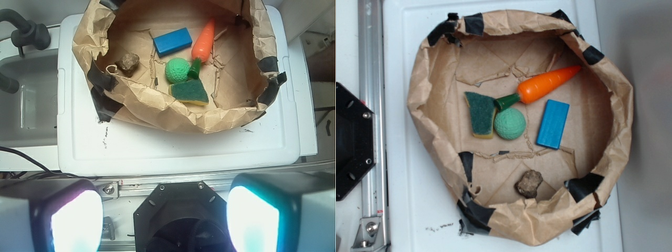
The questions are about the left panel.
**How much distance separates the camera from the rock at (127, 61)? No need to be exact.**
0.28 m

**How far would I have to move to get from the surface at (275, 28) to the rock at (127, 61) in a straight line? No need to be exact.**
0.28 m

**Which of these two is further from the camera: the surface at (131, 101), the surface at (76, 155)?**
the surface at (76, 155)

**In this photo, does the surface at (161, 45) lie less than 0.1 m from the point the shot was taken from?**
nope

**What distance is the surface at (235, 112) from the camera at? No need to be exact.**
0.19 m

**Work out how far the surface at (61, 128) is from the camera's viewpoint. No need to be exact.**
0.30 m

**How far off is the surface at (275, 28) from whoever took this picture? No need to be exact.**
0.29 m

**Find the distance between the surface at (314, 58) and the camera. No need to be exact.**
0.30 m

